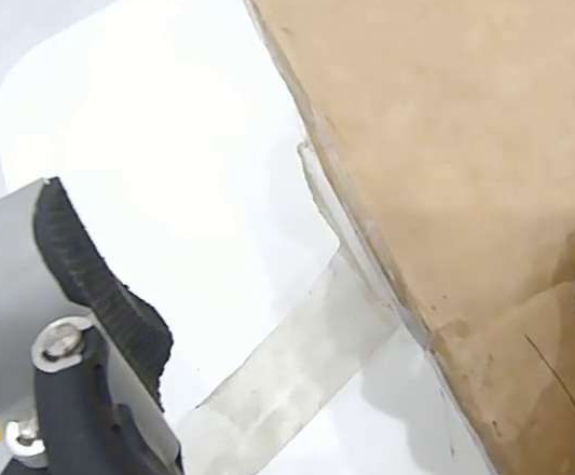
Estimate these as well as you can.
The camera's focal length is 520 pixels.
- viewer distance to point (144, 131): 13.2 in.
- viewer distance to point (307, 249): 11.2 in.
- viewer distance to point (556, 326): 4.3 in.
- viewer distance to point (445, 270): 4.6 in.
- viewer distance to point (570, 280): 4.4 in.
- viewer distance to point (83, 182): 13.4 in.
